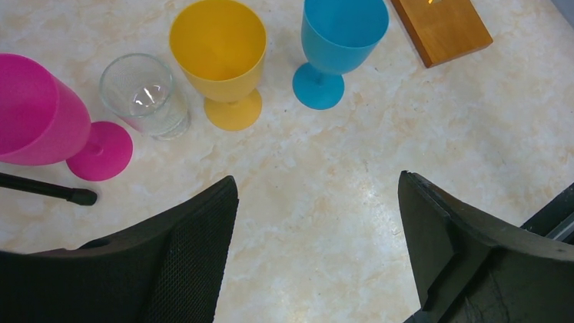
Which direction would be a mistaken instruction for sliding from the yellow goblet at (x=217, y=34) over to the blue goblet at (x=344, y=27) in this image, left or right?
A. right
B. left
-> B.
Would light from a torch held at the pink goblet at (x=44, y=132) have to travel left or right across the picture to reach the yellow goblet at (x=217, y=34)?
A. right
B. left
-> A.
If this photo were turned upside down, which would then appear higher in it: the pink goblet at (x=44, y=132) or the yellow goblet at (x=217, y=34)?
A. the yellow goblet
B. the pink goblet
-> B.
Suppose each object is pasted where the other one was. Is the pink goblet at (x=44, y=132) now to the right or left of the blue goblet at (x=344, y=27)?
A. right
B. left
-> A.
If the gripper traveled in a straight line from the camera to each object, which trip would be longer, the pink goblet at (x=44, y=132) or the blue goblet at (x=344, y=27)?
A. the blue goblet
B. the pink goblet
-> A.
